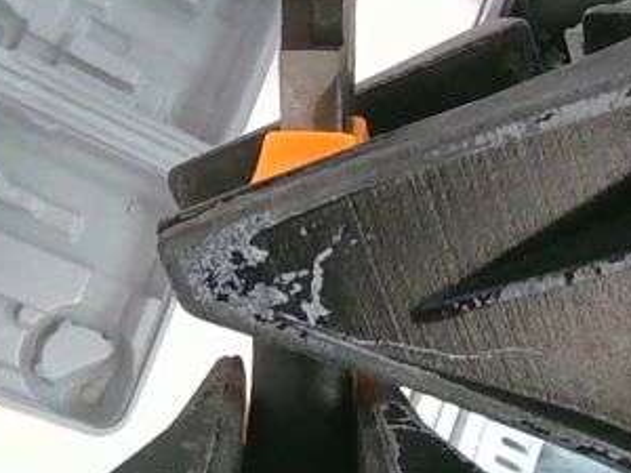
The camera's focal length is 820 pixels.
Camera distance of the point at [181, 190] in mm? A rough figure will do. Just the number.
158
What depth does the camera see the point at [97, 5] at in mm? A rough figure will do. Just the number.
376
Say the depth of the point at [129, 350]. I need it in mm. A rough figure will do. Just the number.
354
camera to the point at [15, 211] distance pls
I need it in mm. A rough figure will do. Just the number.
348
